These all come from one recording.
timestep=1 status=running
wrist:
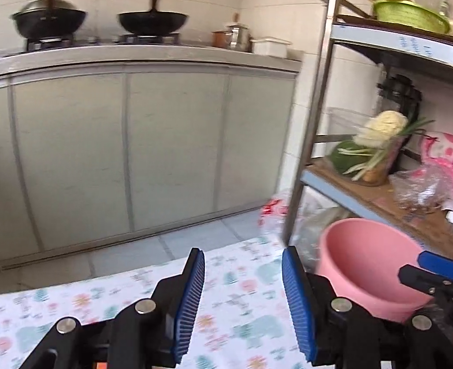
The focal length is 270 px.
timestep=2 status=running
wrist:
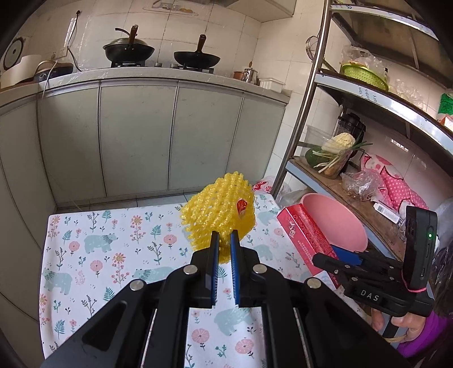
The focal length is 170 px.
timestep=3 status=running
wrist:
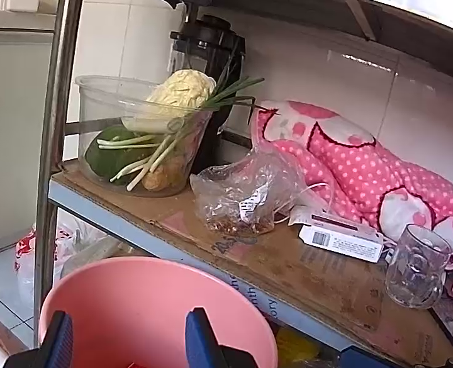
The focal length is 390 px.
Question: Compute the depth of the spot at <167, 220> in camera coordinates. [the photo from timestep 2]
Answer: 31 cm.

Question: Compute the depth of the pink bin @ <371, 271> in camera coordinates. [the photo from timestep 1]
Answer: Roughly 50 cm from the viewpoint.

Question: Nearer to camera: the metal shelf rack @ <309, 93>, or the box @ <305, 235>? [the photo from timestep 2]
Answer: That's the box.

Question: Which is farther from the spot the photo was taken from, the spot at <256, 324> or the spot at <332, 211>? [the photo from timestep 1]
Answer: The more distant is the spot at <332, 211>.

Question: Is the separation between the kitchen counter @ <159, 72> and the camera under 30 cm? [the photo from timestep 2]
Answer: No

